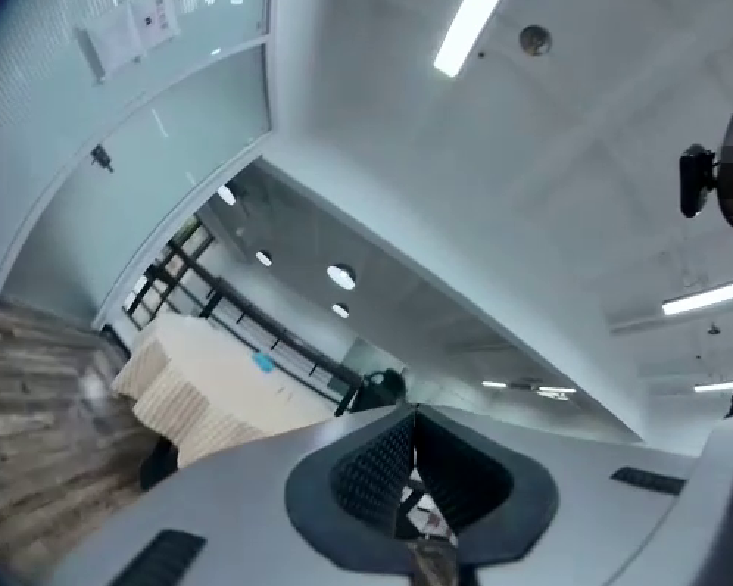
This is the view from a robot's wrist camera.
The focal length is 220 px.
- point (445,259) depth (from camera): 2.22 m
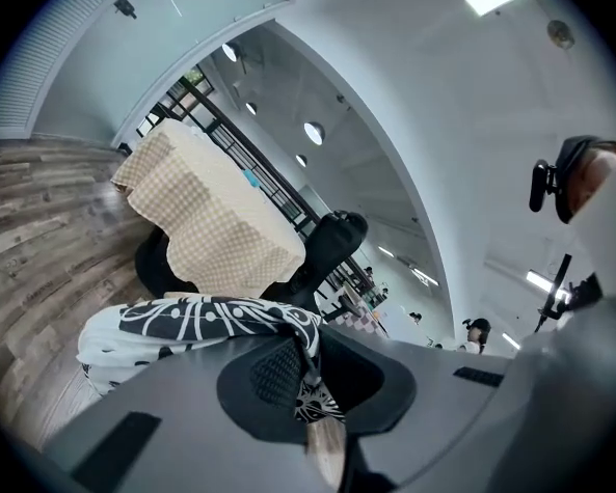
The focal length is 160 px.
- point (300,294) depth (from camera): 0.88 m
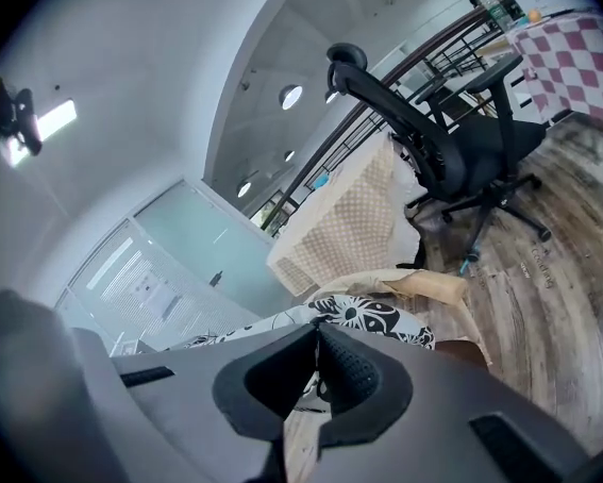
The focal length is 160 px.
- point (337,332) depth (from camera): 0.08 m
